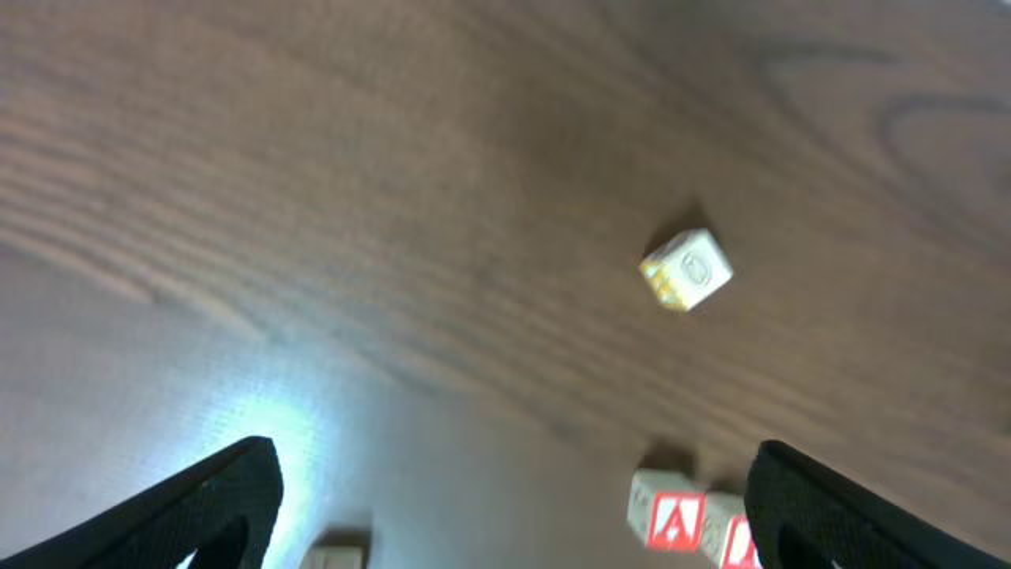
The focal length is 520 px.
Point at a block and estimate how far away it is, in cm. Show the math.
Location: (686, 269)
Edge pixels: (654, 293), (717, 248)
Size in pixels = √((717 - 654)² + (293 - 248)²) = 77 px
Physical size ≈ 4.2 cm
Depth = focal length × physical size / size in pixels = 520 × 4.2 / 77 = 28.4 cm
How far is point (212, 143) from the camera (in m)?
0.263
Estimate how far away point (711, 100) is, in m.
0.298
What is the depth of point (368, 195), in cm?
27.4
